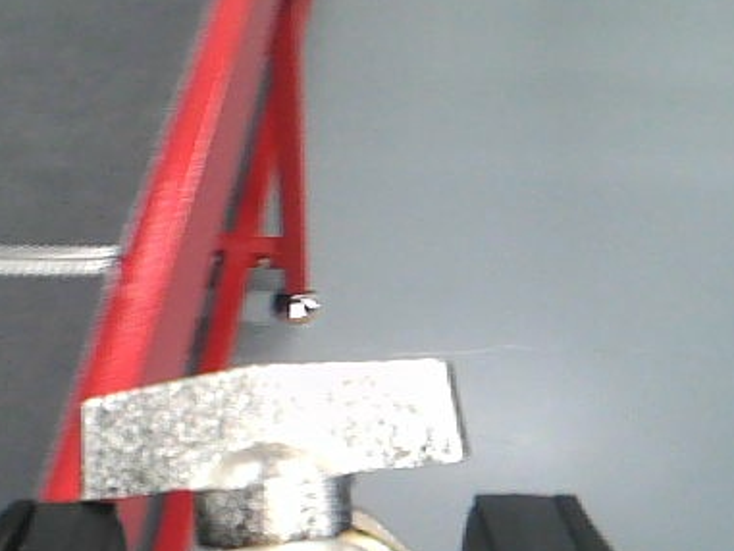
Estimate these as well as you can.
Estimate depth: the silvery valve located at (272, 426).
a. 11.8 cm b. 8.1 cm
a
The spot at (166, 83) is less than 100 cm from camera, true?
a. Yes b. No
a
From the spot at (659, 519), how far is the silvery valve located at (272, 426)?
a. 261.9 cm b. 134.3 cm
b
